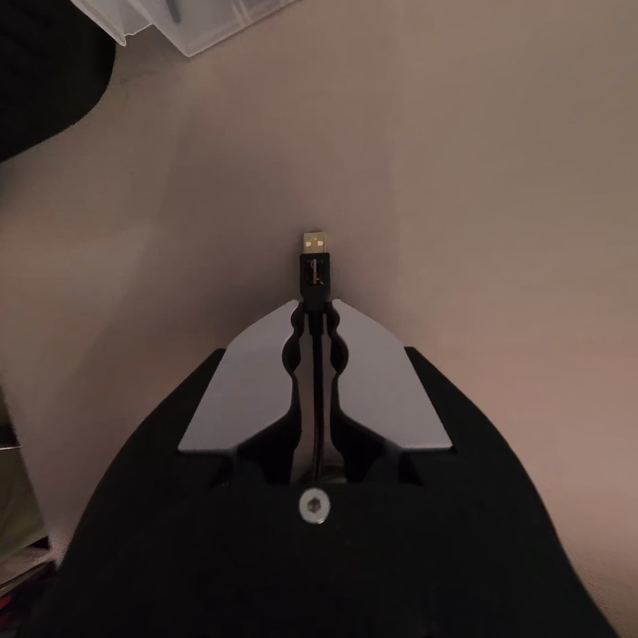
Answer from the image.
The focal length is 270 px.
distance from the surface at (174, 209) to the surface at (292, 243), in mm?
80
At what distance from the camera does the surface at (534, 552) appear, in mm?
47
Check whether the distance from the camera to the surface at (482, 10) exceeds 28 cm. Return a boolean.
False
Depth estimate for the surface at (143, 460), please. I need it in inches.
2.4
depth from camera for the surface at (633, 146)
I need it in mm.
113
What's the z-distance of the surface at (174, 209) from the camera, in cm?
16.6
